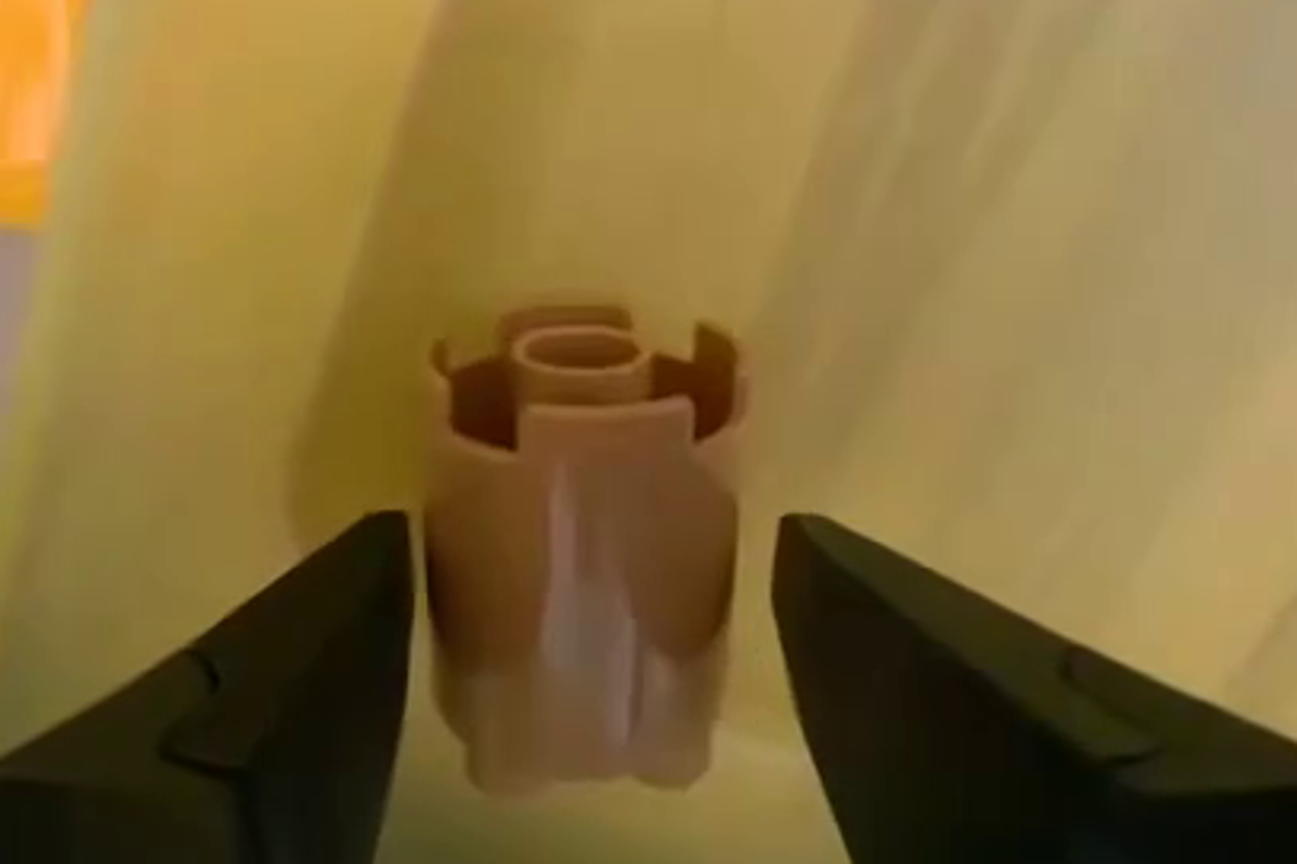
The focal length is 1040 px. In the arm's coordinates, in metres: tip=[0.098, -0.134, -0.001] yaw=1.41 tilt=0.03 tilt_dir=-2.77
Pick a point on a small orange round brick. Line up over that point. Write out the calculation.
Small orange round brick: pixel (584, 553)
Spot straight below the gripper: (605, 566)
Offset right in the picture: about -0.003 m
Offset up in the picture: about 0.009 m
Picture right, in the arm's axes = (cos(yaw), sin(yaw)) = (cos(1.41), sin(1.41)) = (0.160, 0.987)
Picture up, in the arm's axes = (-sin(yaw), cos(yaw)) = (-0.987, 0.160)
Move = offset right * picture right + offset up * picture up = -0.003 * (0.160, 0.987) + 0.009 * (-0.987, 0.160) = (-0.009, -0.002) m
New position = tip + move = (0.098, -0.134) + (-0.009, -0.002) = (0.089, -0.136) m
Length of the move = sqrt((-0.009)^2 + (-0.002)^2) = 0.009 m
Already lined up (within 0.02 m)? 0.009 < 0.02, so yes
